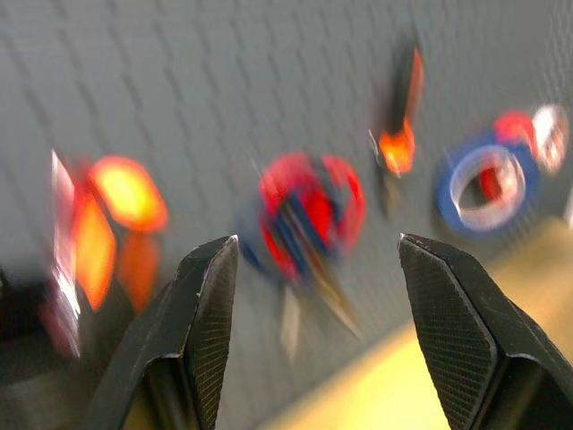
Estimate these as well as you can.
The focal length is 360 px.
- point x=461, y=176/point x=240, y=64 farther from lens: Point x=461, y=176
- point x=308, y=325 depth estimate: 39.0 centimetres
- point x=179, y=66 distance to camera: 23.0 centimetres
